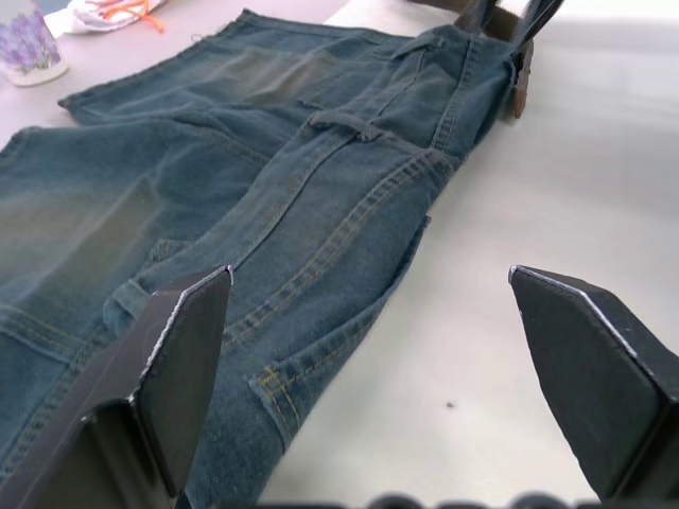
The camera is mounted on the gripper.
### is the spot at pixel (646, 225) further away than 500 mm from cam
no

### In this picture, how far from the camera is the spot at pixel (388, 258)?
226 mm

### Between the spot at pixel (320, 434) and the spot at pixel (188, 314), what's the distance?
126 mm

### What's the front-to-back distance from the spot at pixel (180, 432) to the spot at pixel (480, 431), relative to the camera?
103 mm

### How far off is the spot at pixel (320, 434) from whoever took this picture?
180 mm

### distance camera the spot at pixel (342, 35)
468 mm

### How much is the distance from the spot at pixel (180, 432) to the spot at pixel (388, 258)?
167 mm

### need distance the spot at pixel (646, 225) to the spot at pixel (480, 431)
163 mm

